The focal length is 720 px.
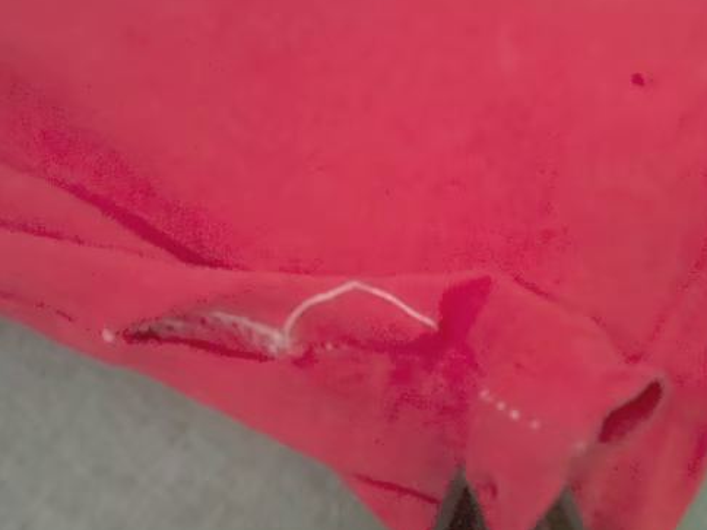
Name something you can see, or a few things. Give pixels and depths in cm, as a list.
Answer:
- garment (285, 44): 13.9 cm

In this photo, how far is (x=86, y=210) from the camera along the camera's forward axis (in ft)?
0.421

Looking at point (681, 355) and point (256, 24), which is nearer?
point (681, 355)

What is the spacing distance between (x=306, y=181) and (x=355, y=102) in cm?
1.8

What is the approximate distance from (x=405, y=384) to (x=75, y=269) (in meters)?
0.055

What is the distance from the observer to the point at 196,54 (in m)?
0.140

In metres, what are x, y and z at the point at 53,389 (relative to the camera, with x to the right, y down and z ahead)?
(-0.047, 0.020, 0.123)

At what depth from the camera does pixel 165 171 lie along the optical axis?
0.425 feet

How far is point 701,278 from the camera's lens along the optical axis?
0.358 feet

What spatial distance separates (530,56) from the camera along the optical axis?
0.131 m

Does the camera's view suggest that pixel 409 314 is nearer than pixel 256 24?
Yes

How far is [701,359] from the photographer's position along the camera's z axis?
0.104 meters

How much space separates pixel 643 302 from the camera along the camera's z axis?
0.357 ft

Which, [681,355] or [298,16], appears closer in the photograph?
[681,355]

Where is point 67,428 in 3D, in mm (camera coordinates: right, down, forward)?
(-44, 26, 121)

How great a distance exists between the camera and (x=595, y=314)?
10.9cm

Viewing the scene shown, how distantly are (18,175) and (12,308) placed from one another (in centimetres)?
2.3
